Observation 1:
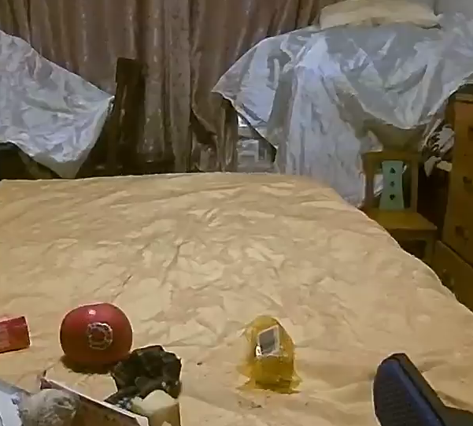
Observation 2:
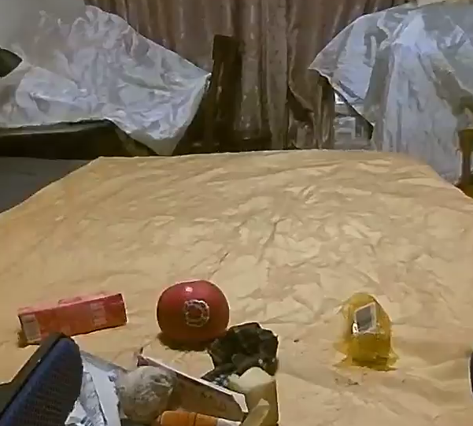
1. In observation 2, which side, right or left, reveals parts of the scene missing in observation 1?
left
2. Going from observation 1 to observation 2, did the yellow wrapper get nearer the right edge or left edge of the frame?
right edge
